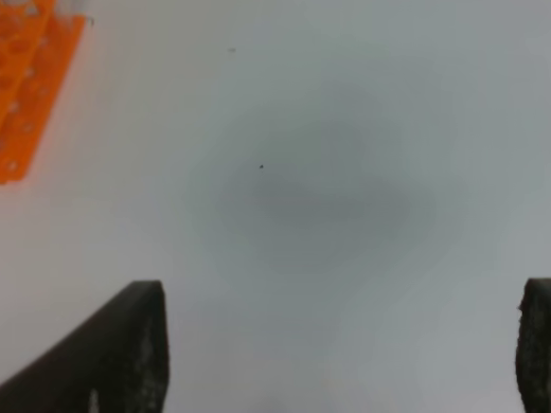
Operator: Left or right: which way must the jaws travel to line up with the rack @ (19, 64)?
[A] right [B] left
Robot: B
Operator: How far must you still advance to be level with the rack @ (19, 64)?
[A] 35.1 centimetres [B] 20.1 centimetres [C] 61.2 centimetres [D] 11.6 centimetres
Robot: A
